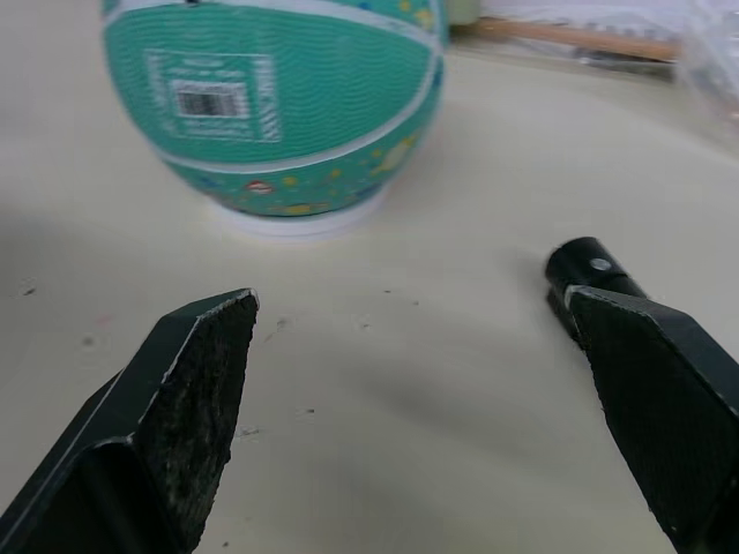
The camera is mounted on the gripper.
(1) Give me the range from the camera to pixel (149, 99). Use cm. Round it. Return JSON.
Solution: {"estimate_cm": 18}
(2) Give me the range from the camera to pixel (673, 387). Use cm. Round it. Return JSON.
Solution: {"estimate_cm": 7}
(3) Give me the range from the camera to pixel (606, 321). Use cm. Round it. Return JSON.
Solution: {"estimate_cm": 9}
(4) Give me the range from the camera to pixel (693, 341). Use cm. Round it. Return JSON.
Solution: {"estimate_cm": 7}
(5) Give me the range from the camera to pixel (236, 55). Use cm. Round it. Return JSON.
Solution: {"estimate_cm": 17}
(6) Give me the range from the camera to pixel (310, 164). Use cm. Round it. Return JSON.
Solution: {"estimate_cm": 20}
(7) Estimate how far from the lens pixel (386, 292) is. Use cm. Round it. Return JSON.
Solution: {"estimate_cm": 22}
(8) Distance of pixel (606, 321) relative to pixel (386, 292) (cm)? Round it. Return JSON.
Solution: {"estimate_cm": 14}
